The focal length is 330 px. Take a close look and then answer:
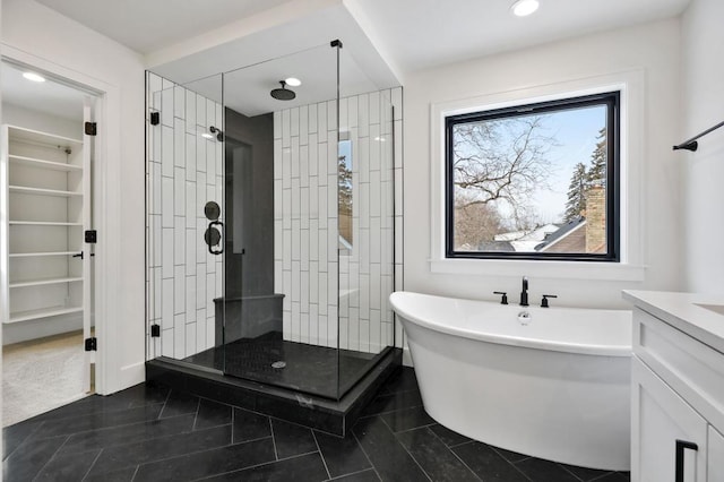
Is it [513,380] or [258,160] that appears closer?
[513,380]

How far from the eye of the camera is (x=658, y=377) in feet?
3.16

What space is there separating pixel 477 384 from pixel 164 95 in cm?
310

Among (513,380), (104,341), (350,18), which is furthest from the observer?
(104,341)

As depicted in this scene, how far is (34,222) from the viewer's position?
340 centimetres

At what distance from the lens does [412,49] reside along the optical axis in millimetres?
2461

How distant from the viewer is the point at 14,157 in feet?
10.6

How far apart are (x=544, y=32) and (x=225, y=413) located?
3.28 m

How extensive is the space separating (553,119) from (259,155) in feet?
7.51

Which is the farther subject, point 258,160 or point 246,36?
point 258,160

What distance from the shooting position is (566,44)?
7.63ft

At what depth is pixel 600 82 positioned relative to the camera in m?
2.25

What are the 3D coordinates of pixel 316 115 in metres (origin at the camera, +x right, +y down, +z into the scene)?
(-0.34, -0.93, 2.46)

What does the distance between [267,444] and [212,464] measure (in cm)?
28

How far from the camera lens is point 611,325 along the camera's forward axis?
211 cm

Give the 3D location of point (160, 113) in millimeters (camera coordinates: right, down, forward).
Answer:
(-1634, -1030, 2674)

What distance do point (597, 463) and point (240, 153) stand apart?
287 cm

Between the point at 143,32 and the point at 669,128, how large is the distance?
3.56 meters

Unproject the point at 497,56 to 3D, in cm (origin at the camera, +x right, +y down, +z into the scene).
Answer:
(103, -141, 252)

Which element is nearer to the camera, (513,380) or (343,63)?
(513,380)

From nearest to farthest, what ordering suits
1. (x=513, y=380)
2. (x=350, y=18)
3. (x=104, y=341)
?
(x=513, y=380) < (x=350, y=18) < (x=104, y=341)

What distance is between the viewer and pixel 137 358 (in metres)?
2.54

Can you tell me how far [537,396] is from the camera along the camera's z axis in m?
1.61
